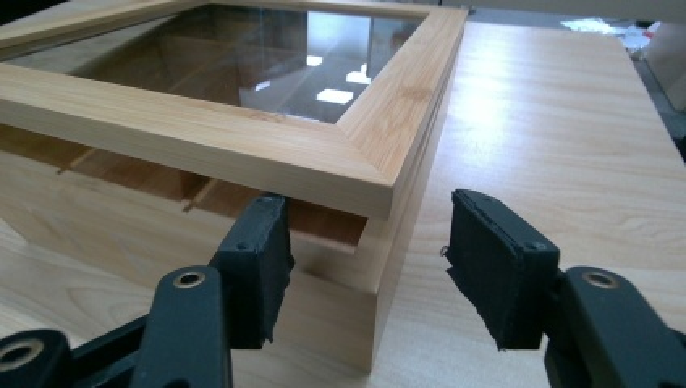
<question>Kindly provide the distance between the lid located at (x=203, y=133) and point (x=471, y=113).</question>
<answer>26.8 cm</answer>
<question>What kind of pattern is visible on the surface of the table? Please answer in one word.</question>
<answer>Woodgrain</answer>
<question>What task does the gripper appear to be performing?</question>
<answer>Opening or closing a box lid</answer>
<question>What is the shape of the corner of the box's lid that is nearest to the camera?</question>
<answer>The corner is angular, with two straight edges meeting at a point.</answer>
